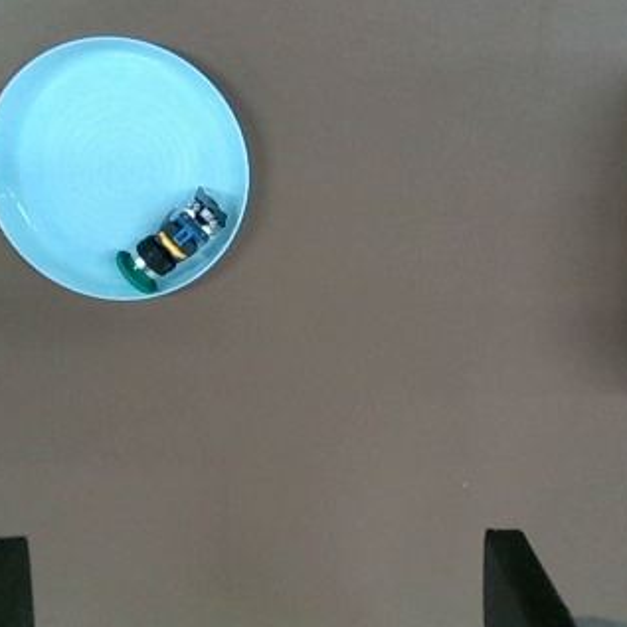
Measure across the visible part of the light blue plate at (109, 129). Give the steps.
Actual size ~ 18.5 cm
Edge pixels: (115, 38), (115, 299)
Apparent size = 299 - 38 = 261 px
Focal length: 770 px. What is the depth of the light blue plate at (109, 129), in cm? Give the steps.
Depth = focal length * actual size / apparent size = 770 * 18.5 / 261 = 54.6 cm
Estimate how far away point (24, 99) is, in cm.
53.4
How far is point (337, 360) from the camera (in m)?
0.591
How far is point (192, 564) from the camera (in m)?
0.638
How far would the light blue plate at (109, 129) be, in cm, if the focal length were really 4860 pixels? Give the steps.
Depth = focal length * actual size / apparent size = 4860 * 18.5 / 261 = 344.5 cm
